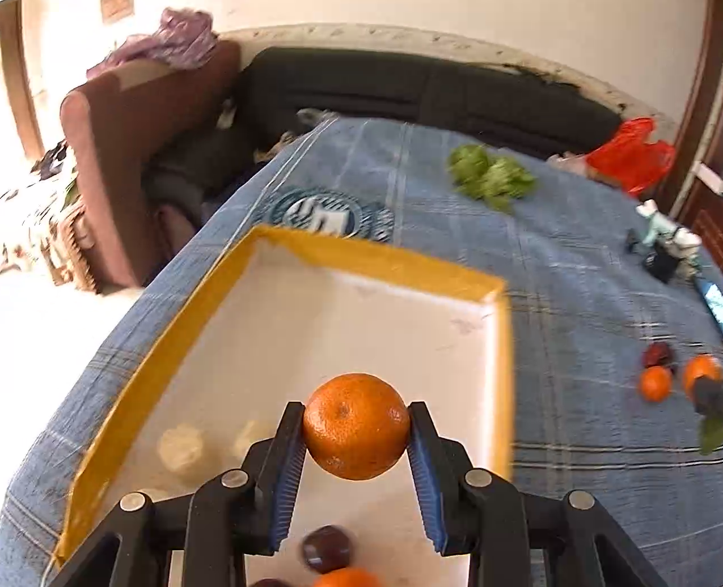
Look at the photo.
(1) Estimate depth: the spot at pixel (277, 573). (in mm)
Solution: Somewhere near 144 millimeters.
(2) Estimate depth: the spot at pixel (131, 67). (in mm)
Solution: Somewhere near 833 millimeters.
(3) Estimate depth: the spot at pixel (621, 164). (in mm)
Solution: Somewhere near 934 millimeters.
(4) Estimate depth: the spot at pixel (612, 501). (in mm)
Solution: Somewhere near 178 millimeters.
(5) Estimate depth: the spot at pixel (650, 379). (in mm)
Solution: Somewhere near 238 millimeters.
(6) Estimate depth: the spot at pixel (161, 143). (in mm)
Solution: Somewhere near 1111 millimeters.
